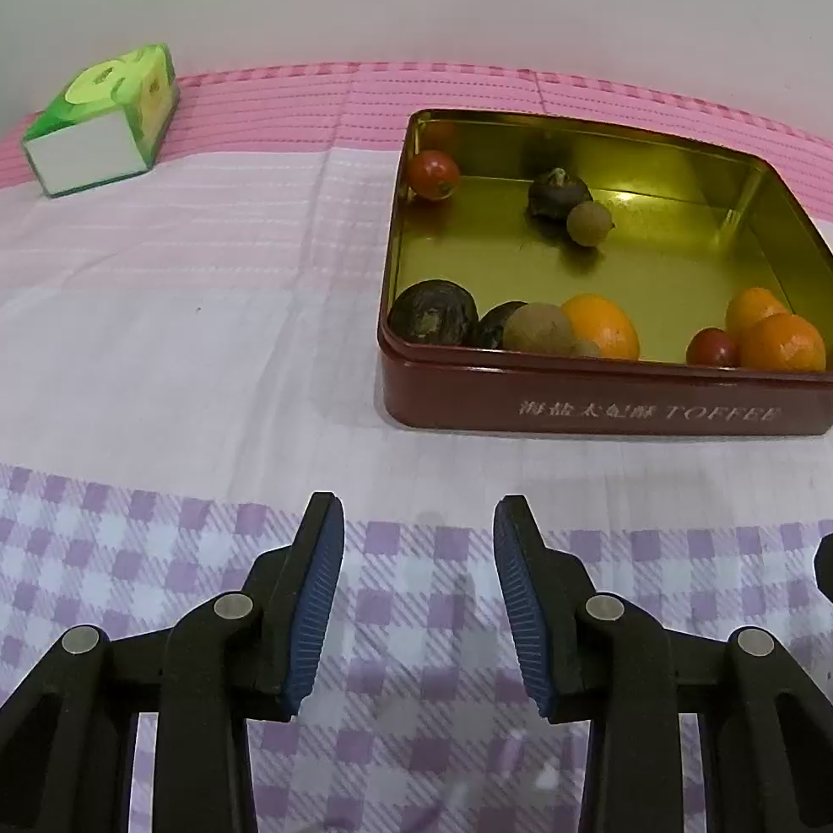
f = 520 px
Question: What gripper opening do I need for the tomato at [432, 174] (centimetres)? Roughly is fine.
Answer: Roughly 3 centimetres

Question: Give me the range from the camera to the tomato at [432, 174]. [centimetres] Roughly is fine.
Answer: Roughly 27 centimetres

